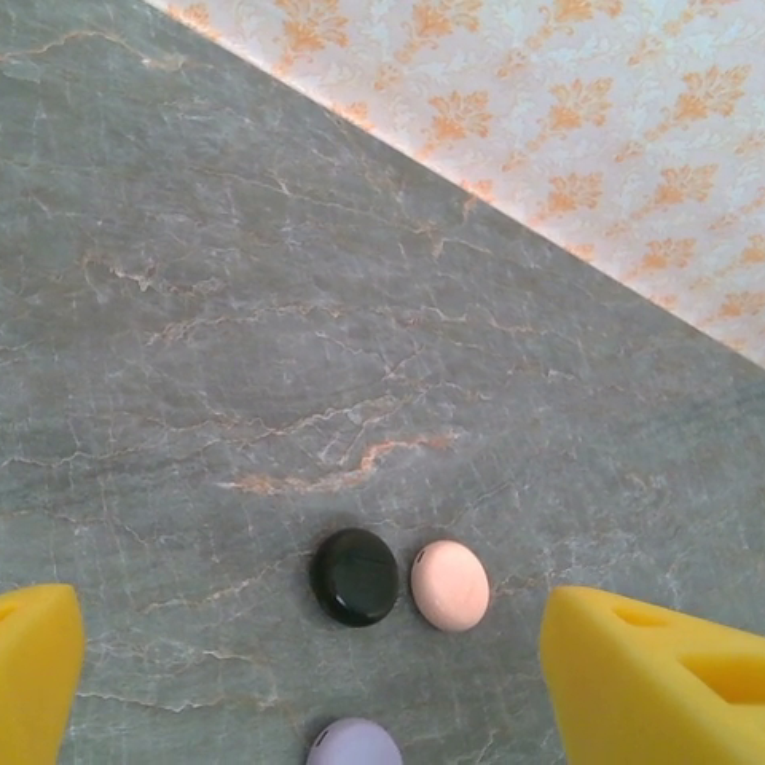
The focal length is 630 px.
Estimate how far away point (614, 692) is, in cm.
7.4
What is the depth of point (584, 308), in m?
0.578
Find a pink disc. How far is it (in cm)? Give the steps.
Position in the image: (450, 588)
Endpoints: (450, 541), (450, 630)
Span in the image = 630 - 541 = 89 px
Real span ~ 4.8 cm
Depth = focal length * real span / span in the image = 630 * 4.8 / 89 = 34.0 cm
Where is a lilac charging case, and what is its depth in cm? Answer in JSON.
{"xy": [340, 740], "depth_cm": 28.1}
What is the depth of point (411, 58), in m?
0.472
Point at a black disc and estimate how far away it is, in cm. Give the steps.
Position in the image: (354, 572)
Endpoints: (322, 544), (388, 611)
Span in the image = sqrt((388 - 322)**2 + (611 - 544)**2) = 94 px
Real span ~ 4.7 cm
Depth = focal length * real span / span in the image = 630 * 4.7 / 94 = 31.5 cm
